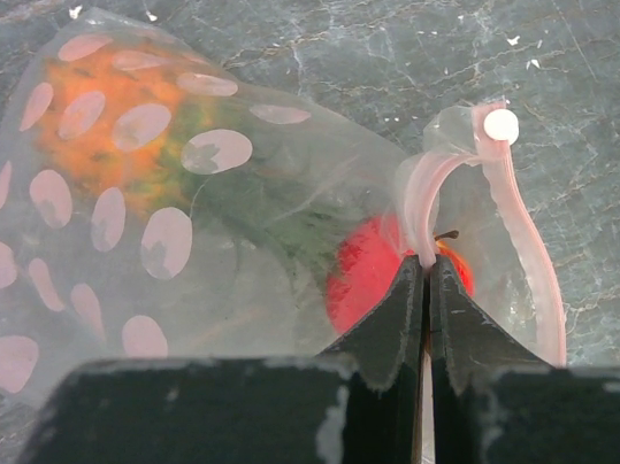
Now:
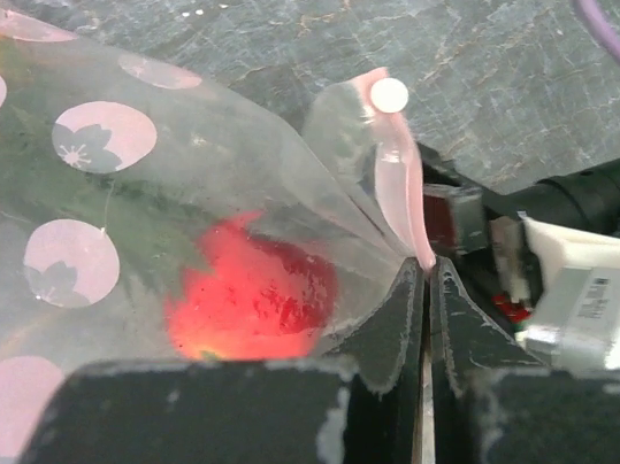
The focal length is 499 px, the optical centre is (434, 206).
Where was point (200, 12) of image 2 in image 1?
[397, 119]
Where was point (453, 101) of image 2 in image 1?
[578, 221]
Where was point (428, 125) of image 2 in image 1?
[552, 237]
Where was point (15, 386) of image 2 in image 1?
hidden
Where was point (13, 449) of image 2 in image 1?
hidden
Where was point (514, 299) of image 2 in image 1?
hidden
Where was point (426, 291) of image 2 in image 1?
on the gripper
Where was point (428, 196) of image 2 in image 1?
moved
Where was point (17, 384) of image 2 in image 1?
hidden
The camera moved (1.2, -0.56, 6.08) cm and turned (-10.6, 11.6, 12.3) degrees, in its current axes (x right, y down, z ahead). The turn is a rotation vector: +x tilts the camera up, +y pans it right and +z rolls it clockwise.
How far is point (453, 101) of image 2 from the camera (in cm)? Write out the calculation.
Same point in image 1: (578, 221)
Lens distortion: small
Corrected for the turn = (578, 221) rotated by (10.6, -11.6, -12.3) degrees = (465, 110)
Shift in x = 465 - 453 = 12 px
Pixels from centre = 465 - 434 = 31 px
Depth = (focal length * move right - pixels from centre * move ahead) / shift = (499 * 1.2 - 31 * 6.08) / 12 = (598.8 - 188.48) / 12 = 410.32 / 12 = 34.2 cm
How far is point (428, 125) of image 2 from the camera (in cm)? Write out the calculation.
Same point in image 1: (552, 237)
Lens distortion: small
Corrected for the turn = (552, 237) rotated by (10.6, -11.6, -12.3) degrees = (444, 130)
Shift in x = 444 - 428 = 16 px
Pixels from centre = 444 - 434 = 10 px
Depth = (focal length * move right - pixels from centre * move ahead) / shift = (499 * 1.2 - 10 * 6.08) / 16 = (598.8 - 60.8) / 16 = 538 / 16 = 33.6 cm
